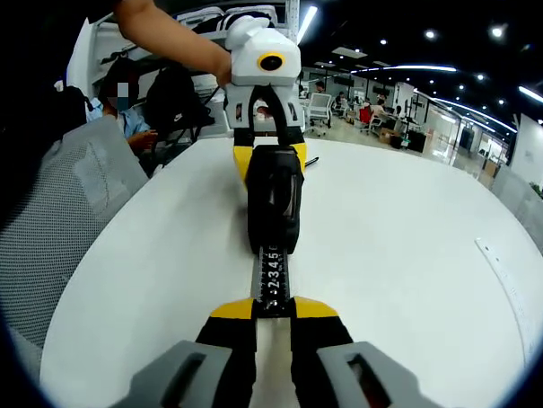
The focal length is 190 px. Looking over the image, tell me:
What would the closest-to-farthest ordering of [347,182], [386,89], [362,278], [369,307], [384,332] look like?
[384,332] < [369,307] < [362,278] < [347,182] < [386,89]

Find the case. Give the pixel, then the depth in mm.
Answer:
(276,197), 156 mm

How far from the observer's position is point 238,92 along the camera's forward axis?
0.635 feet

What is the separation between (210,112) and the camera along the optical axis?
1015mm

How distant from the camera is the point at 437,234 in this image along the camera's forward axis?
195mm

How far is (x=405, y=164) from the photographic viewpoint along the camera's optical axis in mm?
428

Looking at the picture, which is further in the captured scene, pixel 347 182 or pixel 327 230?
pixel 347 182

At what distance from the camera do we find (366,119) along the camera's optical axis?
13.056 feet

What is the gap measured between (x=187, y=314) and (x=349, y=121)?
5.539 meters

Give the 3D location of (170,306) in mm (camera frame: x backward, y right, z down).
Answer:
(-122, -82, 82)

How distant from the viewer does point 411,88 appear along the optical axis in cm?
369.6

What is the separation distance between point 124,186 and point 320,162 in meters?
0.383

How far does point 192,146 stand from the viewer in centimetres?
46.4

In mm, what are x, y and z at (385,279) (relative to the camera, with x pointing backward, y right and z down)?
(-147, 108, 71)

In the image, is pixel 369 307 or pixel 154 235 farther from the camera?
pixel 154 235

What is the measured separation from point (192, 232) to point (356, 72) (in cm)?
652.8

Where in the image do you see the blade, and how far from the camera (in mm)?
(273, 276), 132 mm

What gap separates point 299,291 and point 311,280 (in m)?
0.016

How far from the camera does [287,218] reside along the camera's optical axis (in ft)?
0.517
